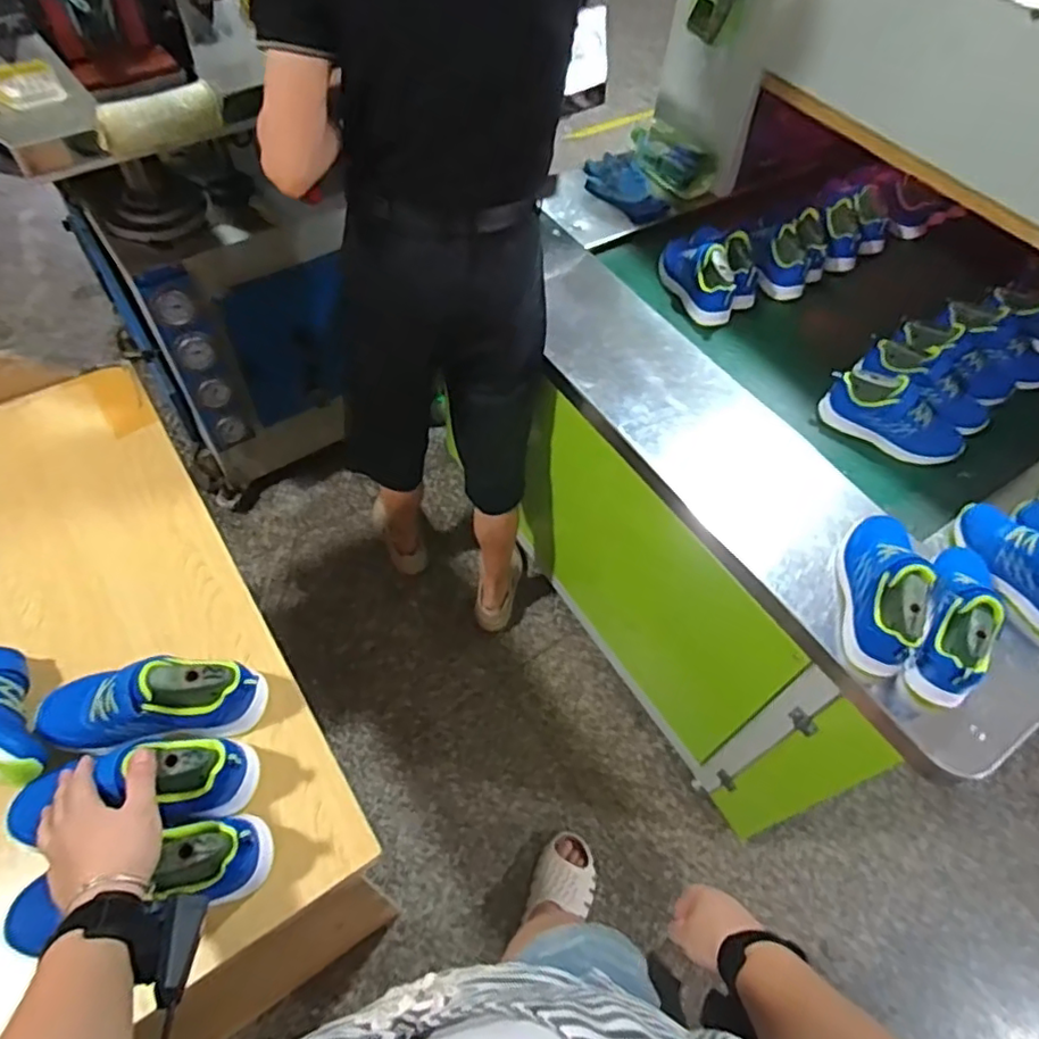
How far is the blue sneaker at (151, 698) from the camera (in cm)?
68.4
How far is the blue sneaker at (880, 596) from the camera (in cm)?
86.4
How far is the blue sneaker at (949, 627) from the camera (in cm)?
85.4
